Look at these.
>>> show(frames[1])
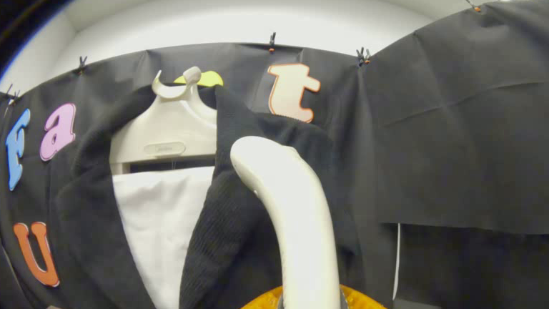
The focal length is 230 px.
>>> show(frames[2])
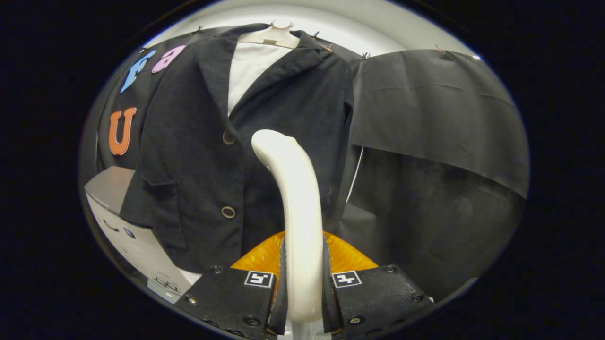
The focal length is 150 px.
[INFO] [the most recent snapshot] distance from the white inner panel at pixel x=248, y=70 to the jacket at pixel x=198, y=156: 18.2 centimetres
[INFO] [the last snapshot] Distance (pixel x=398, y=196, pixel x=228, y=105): 70.3 centimetres
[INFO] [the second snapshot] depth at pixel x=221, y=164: 18.9 centimetres
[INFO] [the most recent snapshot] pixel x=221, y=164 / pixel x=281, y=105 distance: 13.8 centimetres
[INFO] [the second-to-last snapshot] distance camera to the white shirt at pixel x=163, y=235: 19.4 centimetres
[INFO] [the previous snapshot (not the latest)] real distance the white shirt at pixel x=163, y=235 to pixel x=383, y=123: 72.7 centimetres
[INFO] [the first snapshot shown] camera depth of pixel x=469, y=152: 39.4 centimetres
